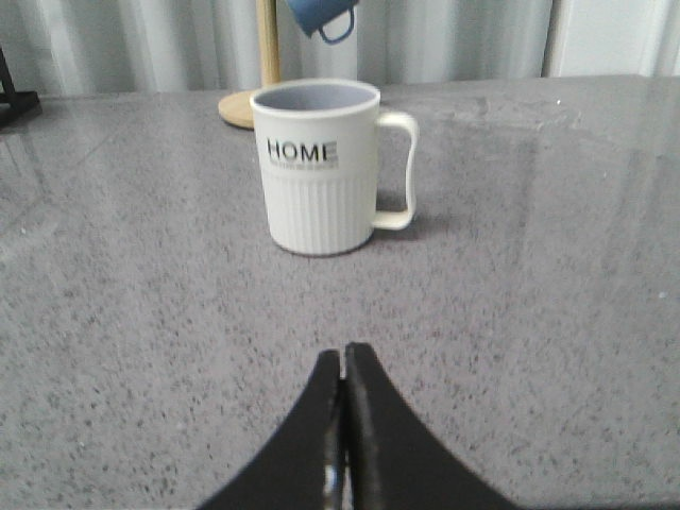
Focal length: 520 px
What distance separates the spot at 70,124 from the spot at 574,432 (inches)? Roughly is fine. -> 24 in
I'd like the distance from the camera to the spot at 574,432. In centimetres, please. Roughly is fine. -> 23 cm
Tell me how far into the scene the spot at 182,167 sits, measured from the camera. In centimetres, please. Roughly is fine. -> 50 cm
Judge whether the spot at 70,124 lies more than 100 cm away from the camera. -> no
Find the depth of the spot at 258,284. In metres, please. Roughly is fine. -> 0.33 m
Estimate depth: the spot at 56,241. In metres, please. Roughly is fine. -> 0.38 m
